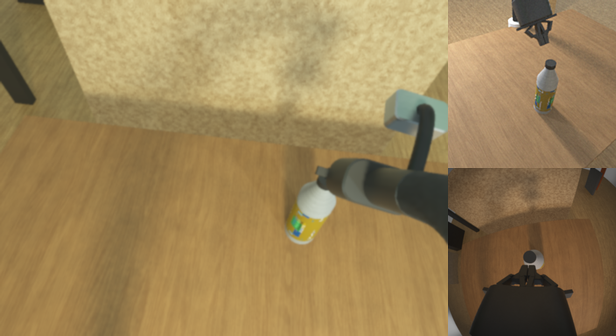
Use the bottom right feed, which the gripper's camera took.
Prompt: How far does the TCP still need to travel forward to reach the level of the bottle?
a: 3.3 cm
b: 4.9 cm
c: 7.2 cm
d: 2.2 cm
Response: b: 4.9 cm

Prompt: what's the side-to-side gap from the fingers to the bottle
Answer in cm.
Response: 0.5 cm right.

